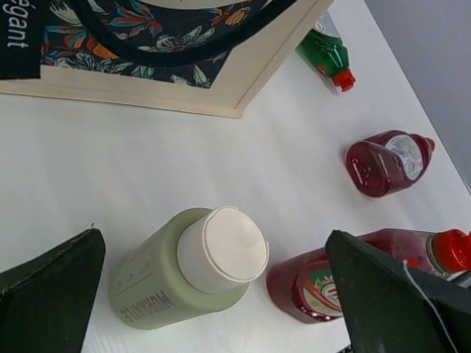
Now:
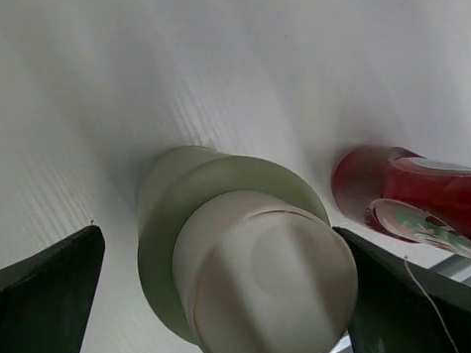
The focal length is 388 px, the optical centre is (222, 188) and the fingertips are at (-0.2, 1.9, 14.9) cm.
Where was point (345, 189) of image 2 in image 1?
[276, 282]
